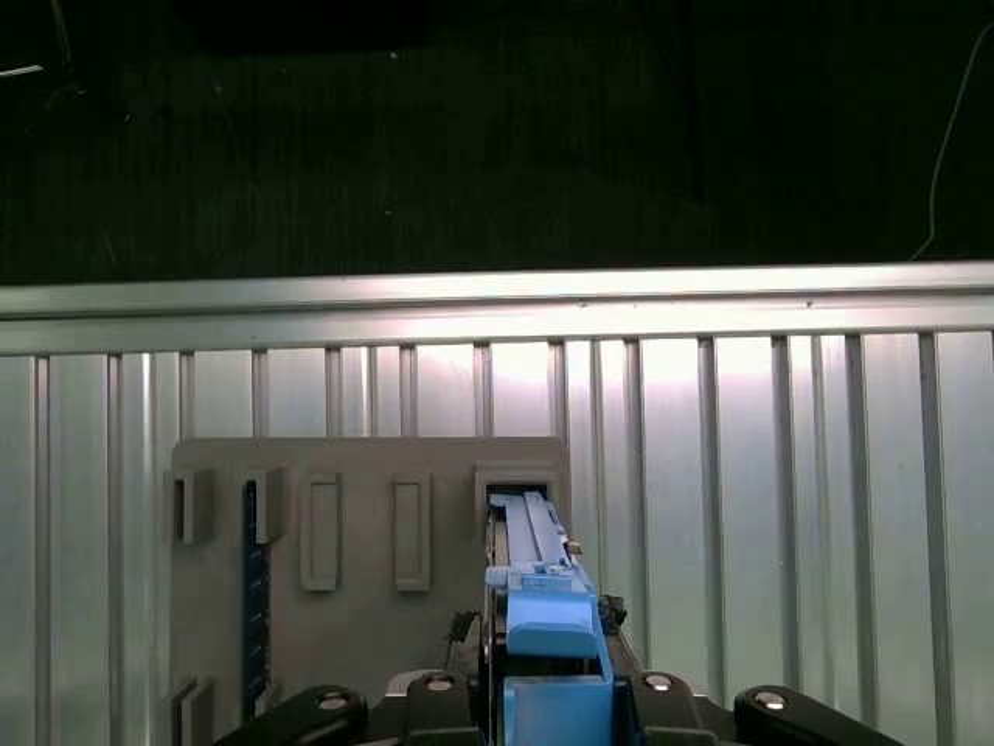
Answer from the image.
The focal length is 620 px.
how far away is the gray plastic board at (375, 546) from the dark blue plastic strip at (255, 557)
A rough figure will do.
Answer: roughly 2 inches
